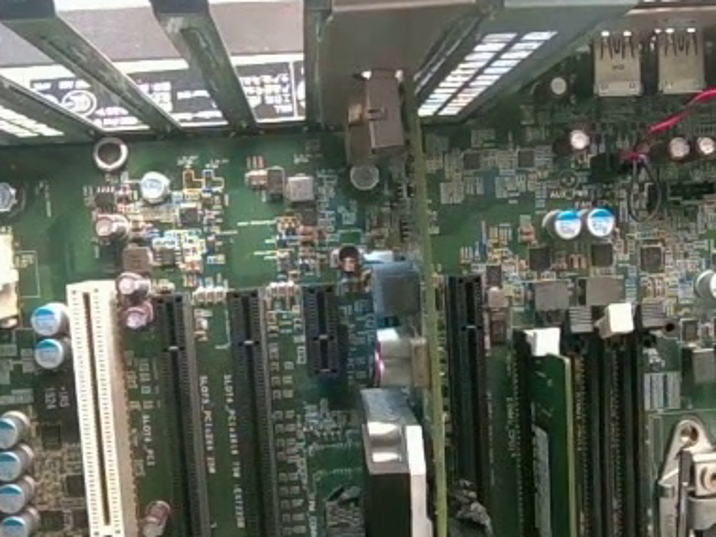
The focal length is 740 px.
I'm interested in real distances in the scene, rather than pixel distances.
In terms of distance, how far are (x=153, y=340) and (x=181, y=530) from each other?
5.6cm

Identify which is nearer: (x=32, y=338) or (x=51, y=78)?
(x=51, y=78)

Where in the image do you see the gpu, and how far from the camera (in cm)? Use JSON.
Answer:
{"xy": [402, 487], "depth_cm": 12.7}

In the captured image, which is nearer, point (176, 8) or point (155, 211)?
point (176, 8)

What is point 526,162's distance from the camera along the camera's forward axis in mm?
214

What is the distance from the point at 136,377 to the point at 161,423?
15mm

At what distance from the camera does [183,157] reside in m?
0.21

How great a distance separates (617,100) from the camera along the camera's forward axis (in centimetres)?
20.9

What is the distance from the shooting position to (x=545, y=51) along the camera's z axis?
0.435ft

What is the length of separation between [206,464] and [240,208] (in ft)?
0.24

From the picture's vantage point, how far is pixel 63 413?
20.7 centimetres

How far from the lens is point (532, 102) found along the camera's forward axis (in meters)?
0.21

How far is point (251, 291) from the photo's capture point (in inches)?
8.25

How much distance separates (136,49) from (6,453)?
0.421 feet

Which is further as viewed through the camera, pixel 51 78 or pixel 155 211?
pixel 155 211

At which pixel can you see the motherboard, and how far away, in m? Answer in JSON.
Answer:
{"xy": [240, 213], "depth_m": 0.210}

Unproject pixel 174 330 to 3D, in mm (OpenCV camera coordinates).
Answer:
(-51, 17, 206)

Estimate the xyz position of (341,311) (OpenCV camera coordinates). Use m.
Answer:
(-0.005, 0.012, 0.212)

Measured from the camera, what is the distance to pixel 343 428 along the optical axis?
0.21m
